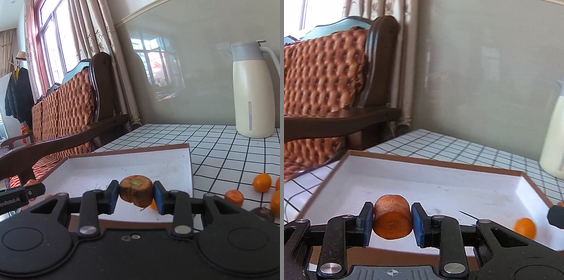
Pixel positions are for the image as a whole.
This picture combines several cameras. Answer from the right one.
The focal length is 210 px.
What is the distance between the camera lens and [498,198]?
35.0 cm

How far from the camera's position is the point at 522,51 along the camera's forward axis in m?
0.589

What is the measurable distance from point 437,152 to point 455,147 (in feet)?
0.262

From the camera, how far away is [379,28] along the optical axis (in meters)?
0.602

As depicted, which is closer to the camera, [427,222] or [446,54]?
[427,222]

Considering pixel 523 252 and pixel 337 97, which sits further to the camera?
pixel 337 97

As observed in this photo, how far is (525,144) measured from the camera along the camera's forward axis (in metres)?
0.642

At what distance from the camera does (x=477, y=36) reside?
640 millimetres

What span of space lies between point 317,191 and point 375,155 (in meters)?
0.140

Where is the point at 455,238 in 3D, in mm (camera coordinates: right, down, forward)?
(14, 40, 80)

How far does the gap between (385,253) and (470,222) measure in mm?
157

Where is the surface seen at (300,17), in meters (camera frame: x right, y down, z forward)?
(-0.789, -0.866, 1.070)

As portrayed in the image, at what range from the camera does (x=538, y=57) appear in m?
0.572

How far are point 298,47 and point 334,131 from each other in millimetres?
631

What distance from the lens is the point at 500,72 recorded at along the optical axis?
63.8 cm

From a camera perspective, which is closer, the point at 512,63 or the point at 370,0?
the point at 512,63

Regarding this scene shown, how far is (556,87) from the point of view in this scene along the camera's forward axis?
22.21 inches
